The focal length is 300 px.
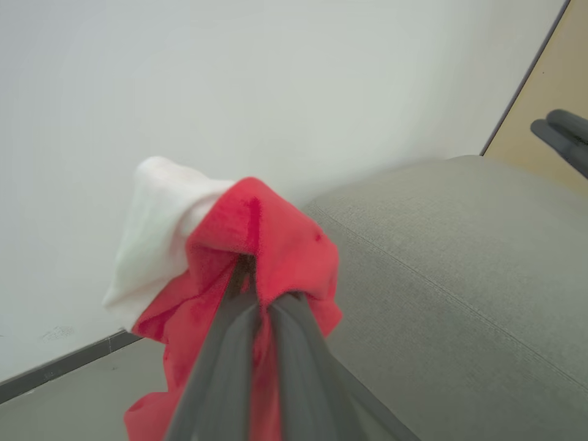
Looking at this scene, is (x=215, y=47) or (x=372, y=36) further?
(x=372, y=36)

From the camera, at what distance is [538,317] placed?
1.279 ft

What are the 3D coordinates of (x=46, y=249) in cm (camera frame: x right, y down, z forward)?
(-32.6, 3.9, 36.4)

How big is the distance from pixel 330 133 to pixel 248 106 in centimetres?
24.0

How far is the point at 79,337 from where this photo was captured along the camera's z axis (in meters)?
0.480

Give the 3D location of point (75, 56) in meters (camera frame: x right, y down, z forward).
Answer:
(-0.226, -0.170, 0.279)

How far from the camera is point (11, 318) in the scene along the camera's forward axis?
0.376m

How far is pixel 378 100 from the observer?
0.709m

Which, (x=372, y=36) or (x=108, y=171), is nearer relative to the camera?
(x=108, y=171)

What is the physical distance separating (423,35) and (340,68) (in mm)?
277

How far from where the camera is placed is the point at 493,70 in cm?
114.1

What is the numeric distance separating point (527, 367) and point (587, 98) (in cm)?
157.9

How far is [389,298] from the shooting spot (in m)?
0.450

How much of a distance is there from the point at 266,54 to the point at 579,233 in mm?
709

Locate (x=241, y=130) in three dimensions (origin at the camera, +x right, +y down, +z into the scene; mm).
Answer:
(-88, -149, 483)

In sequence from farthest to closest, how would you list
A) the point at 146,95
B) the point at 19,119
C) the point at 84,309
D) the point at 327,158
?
the point at 327,158, the point at 84,309, the point at 146,95, the point at 19,119

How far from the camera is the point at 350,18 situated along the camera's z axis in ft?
1.675

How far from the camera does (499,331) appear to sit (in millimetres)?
385

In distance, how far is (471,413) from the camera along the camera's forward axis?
0.398 m

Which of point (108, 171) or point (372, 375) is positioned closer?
point (108, 171)

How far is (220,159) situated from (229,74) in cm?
13.3

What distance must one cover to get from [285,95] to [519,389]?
0.517 meters

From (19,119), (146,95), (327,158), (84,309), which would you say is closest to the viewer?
(19,119)
